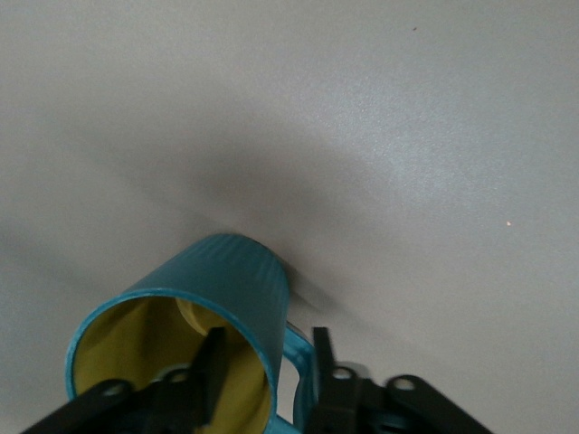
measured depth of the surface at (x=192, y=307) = 22.4 centimetres
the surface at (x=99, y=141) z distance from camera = 21.2 centimetres
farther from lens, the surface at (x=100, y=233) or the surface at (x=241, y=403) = The surface at (x=100, y=233)
